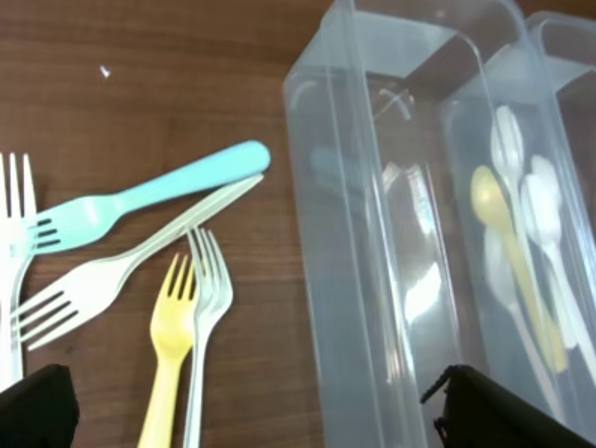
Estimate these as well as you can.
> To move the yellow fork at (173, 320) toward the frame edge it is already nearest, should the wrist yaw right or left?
Right.
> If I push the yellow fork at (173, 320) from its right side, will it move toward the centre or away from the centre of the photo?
Away from the centre.
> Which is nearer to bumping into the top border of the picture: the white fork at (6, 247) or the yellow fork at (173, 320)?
The white fork.
